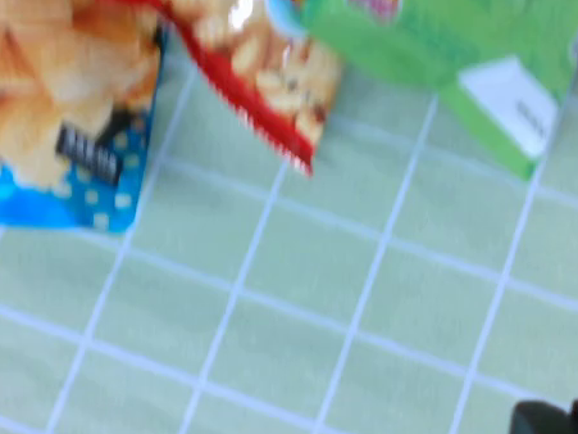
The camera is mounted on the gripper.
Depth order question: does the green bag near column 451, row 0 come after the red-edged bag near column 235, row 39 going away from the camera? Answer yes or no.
no
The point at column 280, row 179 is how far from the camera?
I'd say 30.9 cm.
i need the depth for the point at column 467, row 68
Close to 25.4 cm.
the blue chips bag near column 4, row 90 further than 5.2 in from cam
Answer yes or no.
yes
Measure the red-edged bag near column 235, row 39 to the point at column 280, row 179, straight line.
I get 6.3 cm.
